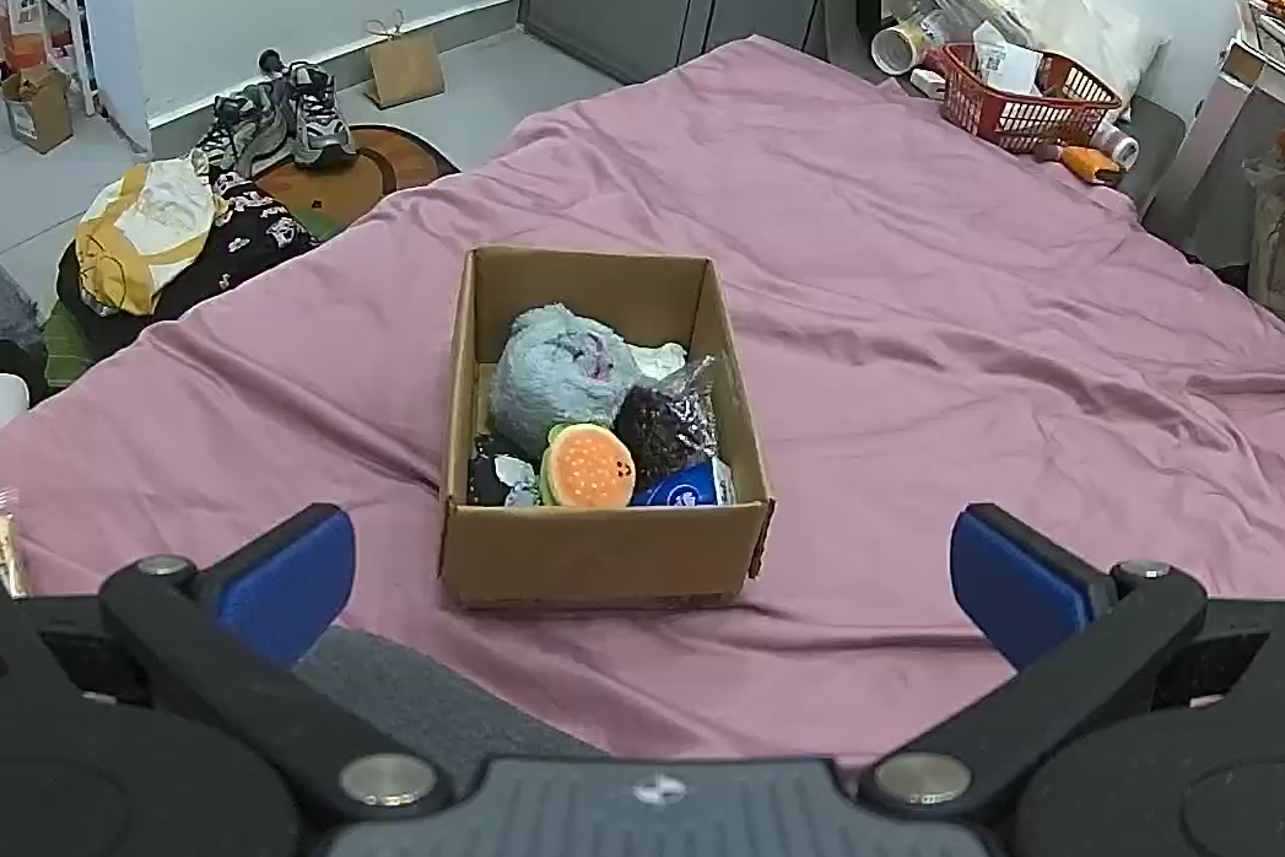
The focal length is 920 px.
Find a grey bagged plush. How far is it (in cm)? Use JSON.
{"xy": [566, 368], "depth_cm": 49.4}
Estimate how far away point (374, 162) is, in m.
1.45
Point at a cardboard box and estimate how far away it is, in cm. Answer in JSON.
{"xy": [668, 551], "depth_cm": 41.5}
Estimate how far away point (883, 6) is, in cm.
105.5
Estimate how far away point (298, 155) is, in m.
1.40
